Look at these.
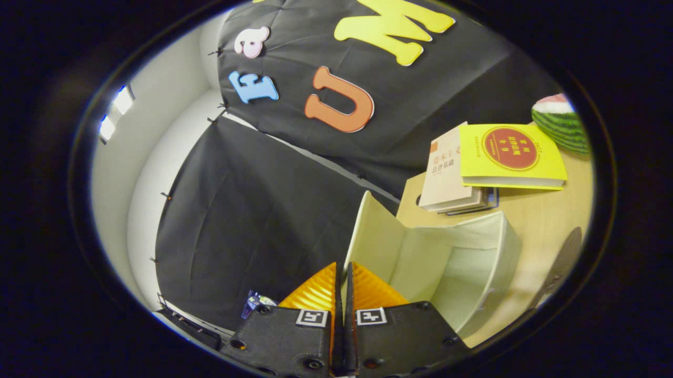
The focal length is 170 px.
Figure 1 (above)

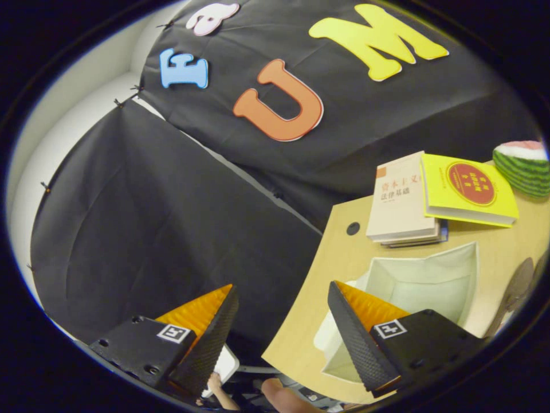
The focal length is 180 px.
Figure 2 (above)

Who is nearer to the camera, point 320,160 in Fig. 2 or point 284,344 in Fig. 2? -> point 284,344 in Fig. 2
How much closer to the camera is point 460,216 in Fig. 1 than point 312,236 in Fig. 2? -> 0.626 metres
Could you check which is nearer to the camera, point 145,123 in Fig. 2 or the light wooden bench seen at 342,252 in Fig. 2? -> the light wooden bench seen at 342,252 in Fig. 2
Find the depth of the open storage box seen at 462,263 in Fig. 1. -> 0.260 metres
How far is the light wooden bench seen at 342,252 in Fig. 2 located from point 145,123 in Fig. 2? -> 1.159 metres
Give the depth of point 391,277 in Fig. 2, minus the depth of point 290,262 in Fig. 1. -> -0.523 metres
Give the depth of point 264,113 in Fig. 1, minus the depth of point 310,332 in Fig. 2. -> 0.396 metres
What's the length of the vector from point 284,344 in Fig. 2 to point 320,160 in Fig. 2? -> 0.768 metres
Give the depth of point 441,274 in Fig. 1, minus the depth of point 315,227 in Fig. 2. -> -0.784 metres
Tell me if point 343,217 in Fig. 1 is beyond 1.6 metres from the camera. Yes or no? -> no
